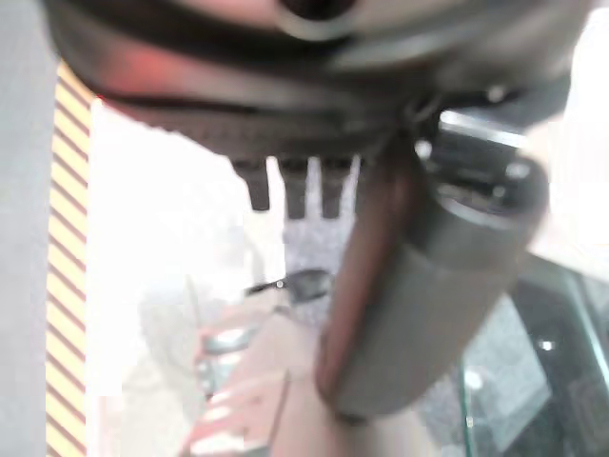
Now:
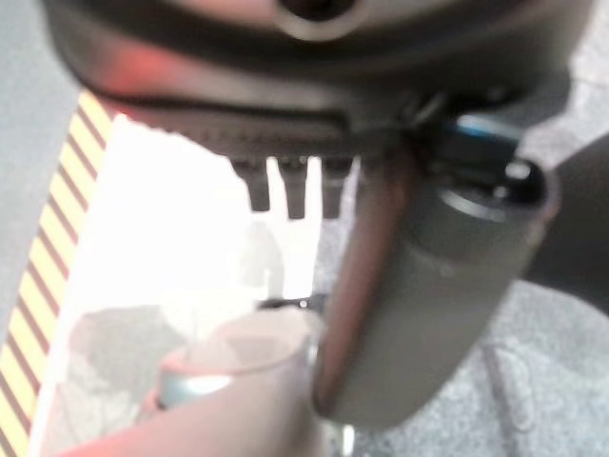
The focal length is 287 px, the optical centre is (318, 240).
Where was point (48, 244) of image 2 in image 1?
[61, 247]
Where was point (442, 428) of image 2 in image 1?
hidden
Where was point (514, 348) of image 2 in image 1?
hidden
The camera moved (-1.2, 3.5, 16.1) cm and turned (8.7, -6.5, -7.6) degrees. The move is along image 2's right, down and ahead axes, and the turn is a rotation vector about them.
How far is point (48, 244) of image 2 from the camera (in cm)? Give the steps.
In image 1: (61, 247)
Lens distortion: small
With the camera's turn undone = (61, 247) rotated by (-8.7, 6.5, 7.6) degrees = (112, 259)
Shift in x = 112 - 48 = 64 px
Pixels from centre = 112 - 318 = -206 px
Depth = (focal length * move right - pixels from centre * move ahead) / shift = (287 * (-1.2) - (-206) * 16.1) / 64 = (-344.4 - (-3316.6)) / 64 = 2972.2 / 64 = 46.4 cm
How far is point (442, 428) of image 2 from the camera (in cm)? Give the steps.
In image 1: hidden, so can't triangulate
Depth by eye: about 43.7 cm
